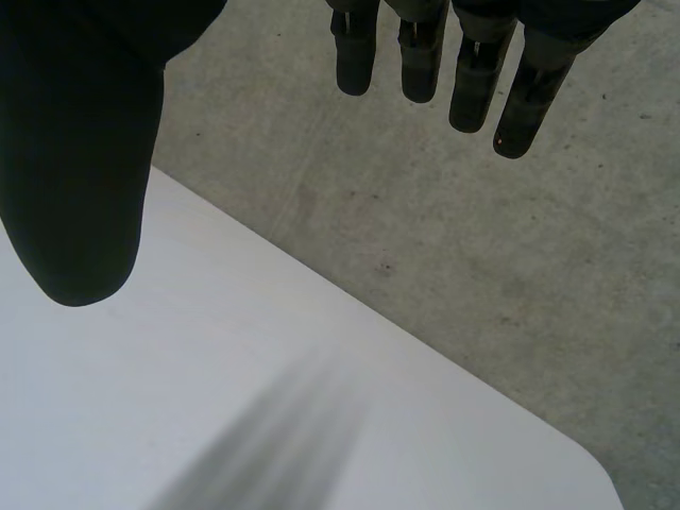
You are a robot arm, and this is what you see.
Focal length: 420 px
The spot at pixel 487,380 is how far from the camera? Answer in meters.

0.676 meters.

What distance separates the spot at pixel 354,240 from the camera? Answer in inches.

27.9 inches.

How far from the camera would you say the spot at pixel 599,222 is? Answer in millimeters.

584 millimeters.

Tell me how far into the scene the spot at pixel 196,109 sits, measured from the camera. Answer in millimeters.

758 millimeters.

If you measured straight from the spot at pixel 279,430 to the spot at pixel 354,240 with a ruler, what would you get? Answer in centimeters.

38.6 centimeters.

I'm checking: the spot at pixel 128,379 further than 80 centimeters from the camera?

No.

